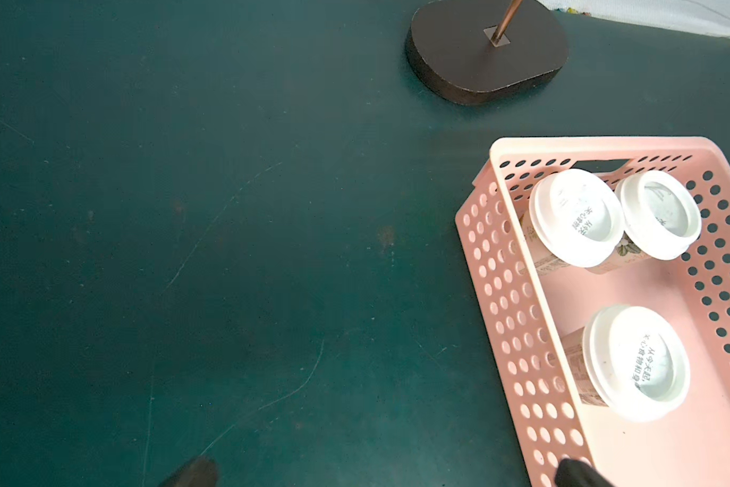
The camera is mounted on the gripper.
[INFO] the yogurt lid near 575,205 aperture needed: 0.068 m
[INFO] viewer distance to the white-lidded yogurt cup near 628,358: 0.234 m
